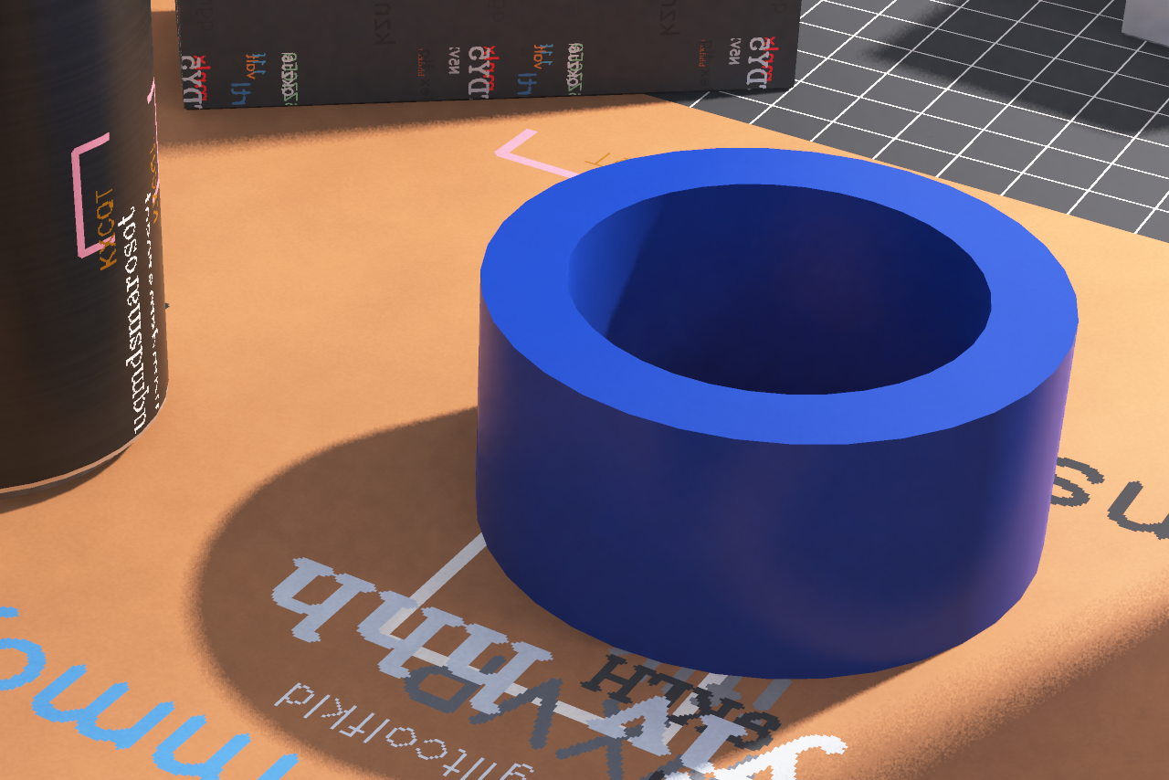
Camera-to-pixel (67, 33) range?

~46.3 cm

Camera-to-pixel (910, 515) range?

~45.6 cm

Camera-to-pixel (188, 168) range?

~62.1 cm

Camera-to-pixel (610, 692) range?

~46.4 cm

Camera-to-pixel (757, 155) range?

~53.1 cm

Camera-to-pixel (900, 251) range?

~51.8 cm

